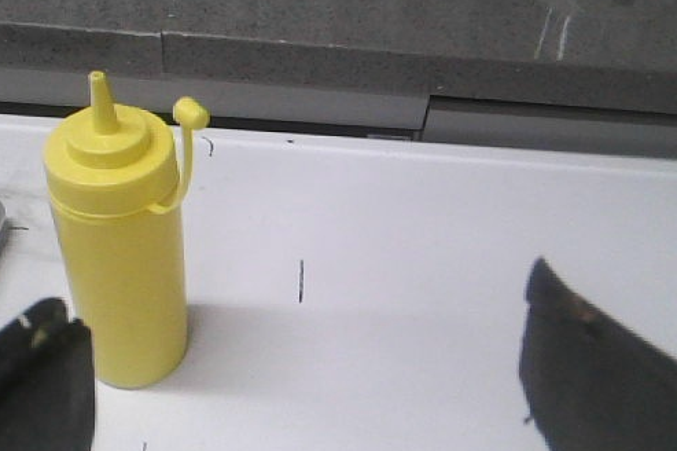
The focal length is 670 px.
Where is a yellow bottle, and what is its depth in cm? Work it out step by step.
Location: (117, 189)
Edge pixels: (55, 224), (182, 236)
Size in pixels = √((182 - 55)² + (236 - 224)²) = 128 px
Physical size ≈ 6.2 cm
Distance from the camera = focal length · physical size / size in pixels = 670 · 6.2 / 128 = 32.5 cm
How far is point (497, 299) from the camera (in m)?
0.470
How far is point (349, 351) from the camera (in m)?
0.430
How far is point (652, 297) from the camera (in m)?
0.479
